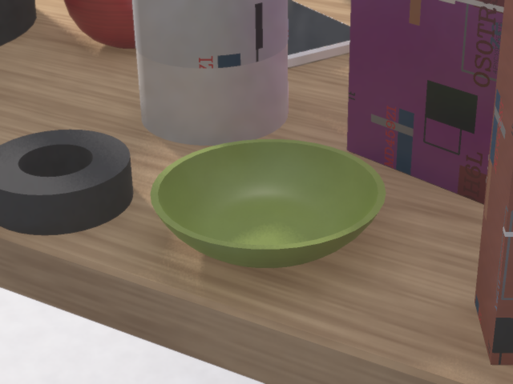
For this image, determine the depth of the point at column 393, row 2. The camera is 17.1 in from the point at column 393, row 2.
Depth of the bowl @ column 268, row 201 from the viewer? The bowl @ column 268, row 201 sits about 17.1 in away.
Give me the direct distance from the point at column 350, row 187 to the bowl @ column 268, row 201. I'd say 1.4 in.
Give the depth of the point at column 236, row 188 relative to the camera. Roughly 17.2 in from the viewpoint.
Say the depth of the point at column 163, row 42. It's 18.7 in away.
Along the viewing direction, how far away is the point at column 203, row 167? Approximately 17.1 in.
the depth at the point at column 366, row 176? 16.4 in or so.
